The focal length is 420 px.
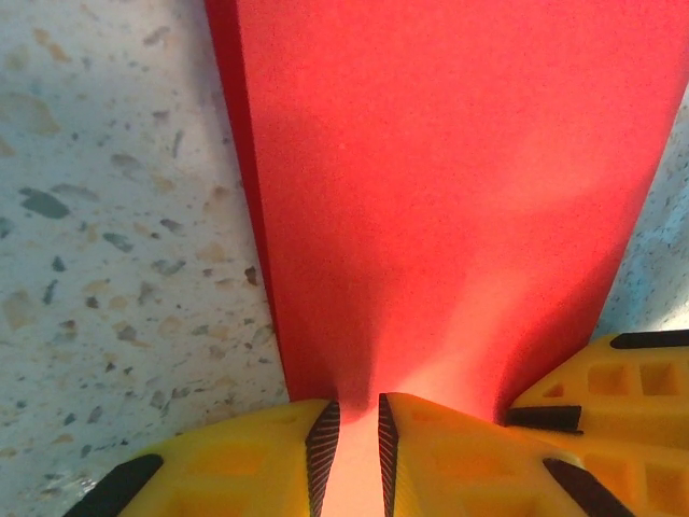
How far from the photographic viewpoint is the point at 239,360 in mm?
74

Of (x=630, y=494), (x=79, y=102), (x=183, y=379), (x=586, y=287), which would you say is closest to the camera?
(x=79, y=102)

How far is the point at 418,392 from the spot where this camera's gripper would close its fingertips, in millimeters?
20

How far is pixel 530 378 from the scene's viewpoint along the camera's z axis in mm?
127

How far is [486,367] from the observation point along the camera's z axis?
0.11m

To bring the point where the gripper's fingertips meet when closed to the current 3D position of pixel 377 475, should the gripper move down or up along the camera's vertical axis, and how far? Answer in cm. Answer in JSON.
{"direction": "down", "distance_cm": 2.3}

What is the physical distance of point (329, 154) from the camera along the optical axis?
2.61 inches

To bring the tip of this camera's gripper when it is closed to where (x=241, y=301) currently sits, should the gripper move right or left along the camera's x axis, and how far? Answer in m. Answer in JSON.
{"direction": "left", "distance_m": 0.018}

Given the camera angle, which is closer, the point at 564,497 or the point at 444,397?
the point at 564,497

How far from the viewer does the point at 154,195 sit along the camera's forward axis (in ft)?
0.18

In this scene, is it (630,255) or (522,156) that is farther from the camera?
(630,255)

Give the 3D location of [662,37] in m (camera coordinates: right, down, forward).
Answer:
(0.072, -0.050, 0.094)

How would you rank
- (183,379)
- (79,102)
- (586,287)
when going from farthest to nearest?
(586,287) → (183,379) → (79,102)

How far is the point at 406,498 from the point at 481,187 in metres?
0.06

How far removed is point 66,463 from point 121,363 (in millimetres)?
20

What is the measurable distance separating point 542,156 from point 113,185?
83 millimetres

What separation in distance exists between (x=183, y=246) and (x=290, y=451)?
0.115 feet

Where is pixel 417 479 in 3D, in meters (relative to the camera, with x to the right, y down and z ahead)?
(0.010, 0.031, 0.057)

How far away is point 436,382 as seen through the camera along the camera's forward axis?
0.10m

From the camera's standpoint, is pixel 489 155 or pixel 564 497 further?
pixel 489 155

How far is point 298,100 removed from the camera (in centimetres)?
6.1

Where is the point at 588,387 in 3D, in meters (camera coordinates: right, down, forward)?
(0.070, 0.037, 0.118)

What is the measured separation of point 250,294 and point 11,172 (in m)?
0.04

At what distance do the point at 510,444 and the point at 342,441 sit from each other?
4.4 centimetres

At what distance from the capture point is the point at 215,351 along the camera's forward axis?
71 millimetres

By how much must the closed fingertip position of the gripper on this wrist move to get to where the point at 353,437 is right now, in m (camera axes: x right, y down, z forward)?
(0.001, 0.008, 0.006)

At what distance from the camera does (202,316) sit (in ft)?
0.22
